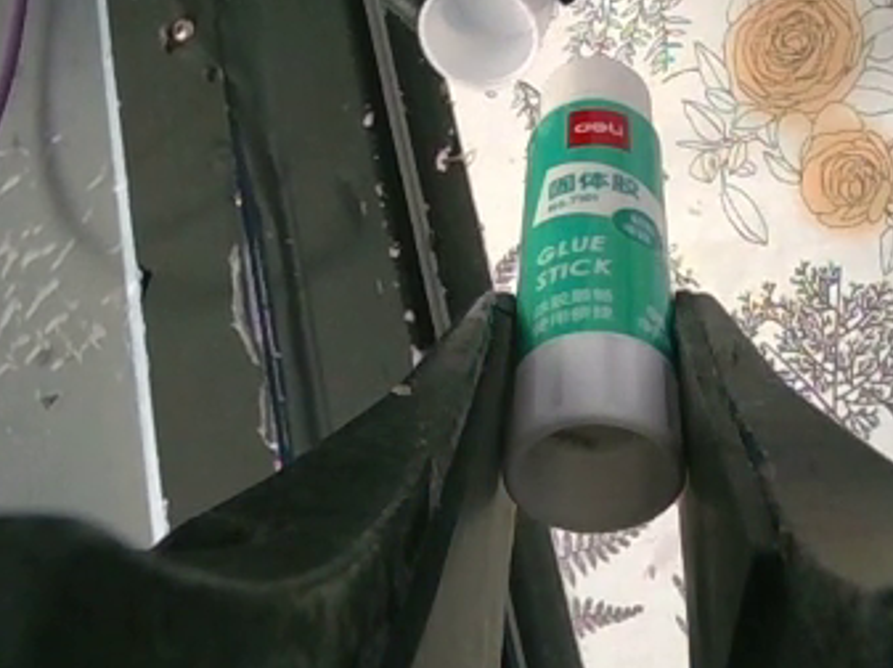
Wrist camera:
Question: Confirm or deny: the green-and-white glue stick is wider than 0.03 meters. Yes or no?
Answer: no

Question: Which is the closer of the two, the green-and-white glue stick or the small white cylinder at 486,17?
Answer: The green-and-white glue stick is in front.

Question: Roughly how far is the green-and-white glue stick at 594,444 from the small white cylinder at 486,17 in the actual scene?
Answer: ~0.091 meters

